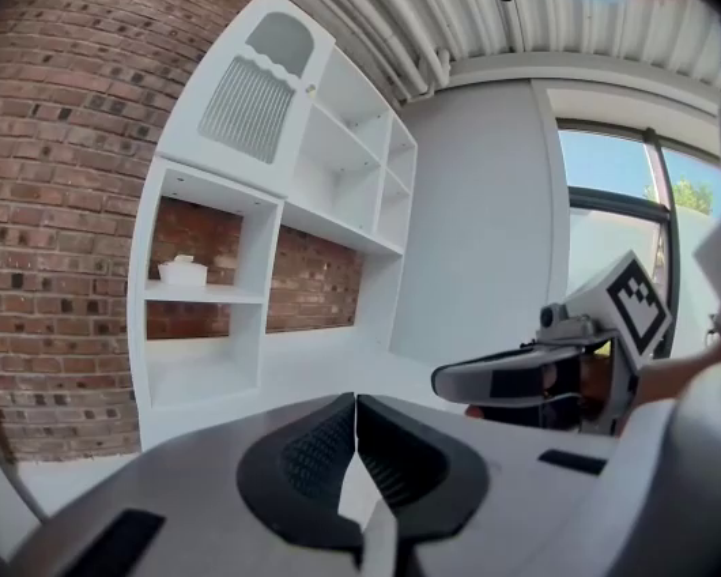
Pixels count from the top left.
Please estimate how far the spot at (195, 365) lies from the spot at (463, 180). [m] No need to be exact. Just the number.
1.60
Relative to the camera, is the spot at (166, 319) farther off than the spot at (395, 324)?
no
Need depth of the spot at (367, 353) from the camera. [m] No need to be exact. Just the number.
0.97
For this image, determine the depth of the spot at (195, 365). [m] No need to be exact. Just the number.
0.48
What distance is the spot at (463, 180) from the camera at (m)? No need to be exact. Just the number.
1.15
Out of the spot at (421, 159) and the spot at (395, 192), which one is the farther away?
spot at (421, 159)
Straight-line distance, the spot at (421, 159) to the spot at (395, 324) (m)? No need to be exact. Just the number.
1.16
